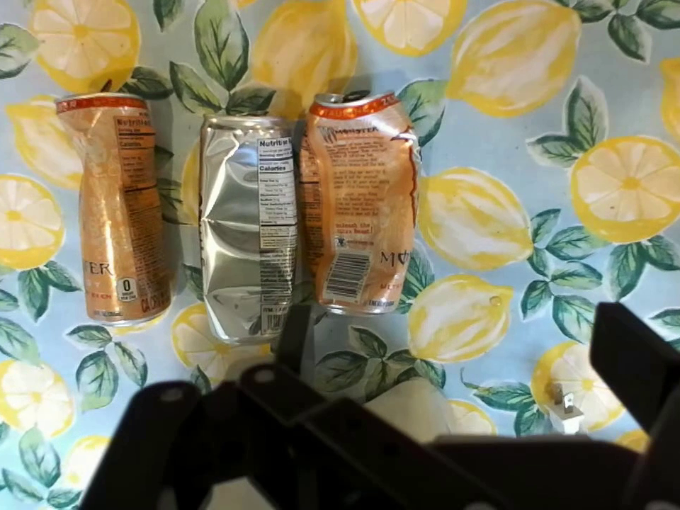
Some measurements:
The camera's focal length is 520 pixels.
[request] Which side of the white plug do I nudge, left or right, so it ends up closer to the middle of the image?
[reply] right
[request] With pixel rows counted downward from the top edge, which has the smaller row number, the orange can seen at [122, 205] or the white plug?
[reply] the orange can
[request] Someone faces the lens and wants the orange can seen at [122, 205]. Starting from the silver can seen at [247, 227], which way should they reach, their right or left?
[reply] right
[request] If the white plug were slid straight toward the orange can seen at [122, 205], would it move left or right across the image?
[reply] left
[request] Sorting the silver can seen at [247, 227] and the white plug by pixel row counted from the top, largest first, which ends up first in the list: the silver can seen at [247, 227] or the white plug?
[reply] the white plug
